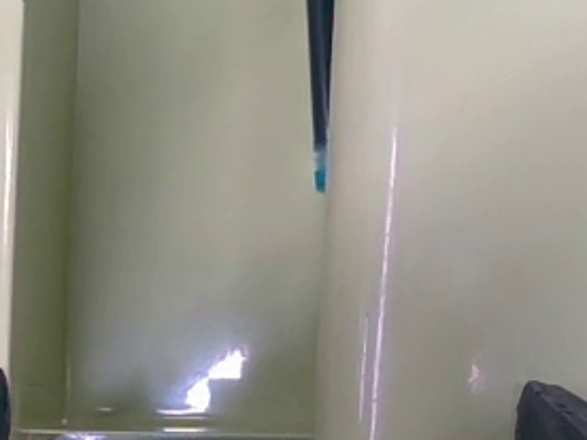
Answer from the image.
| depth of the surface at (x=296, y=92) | 26.7cm. |
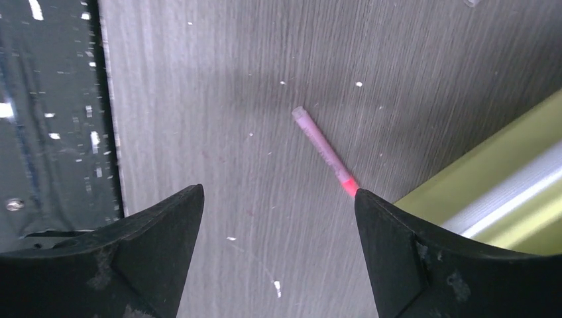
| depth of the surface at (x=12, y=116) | 20.9cm. |
